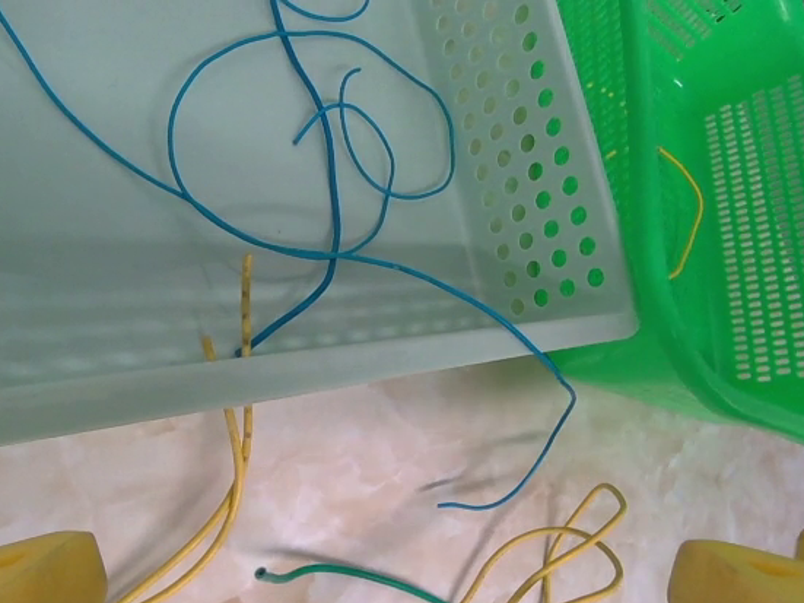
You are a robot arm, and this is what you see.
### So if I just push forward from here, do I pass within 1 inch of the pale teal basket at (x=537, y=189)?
nope

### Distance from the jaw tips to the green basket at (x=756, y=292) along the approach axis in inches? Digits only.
12.9

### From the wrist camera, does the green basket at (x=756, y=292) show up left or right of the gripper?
right

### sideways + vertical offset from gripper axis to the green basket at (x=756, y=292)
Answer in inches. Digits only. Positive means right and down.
(10.7, 2.8)

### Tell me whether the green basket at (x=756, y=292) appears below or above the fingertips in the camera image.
above

